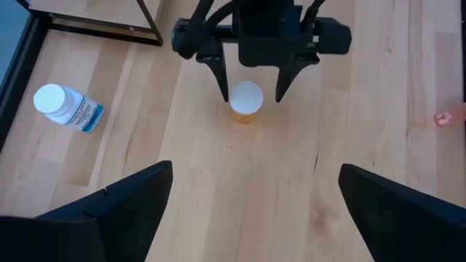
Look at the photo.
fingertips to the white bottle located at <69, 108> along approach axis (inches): 8
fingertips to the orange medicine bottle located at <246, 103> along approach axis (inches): 8
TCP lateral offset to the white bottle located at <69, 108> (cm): 23 to the left
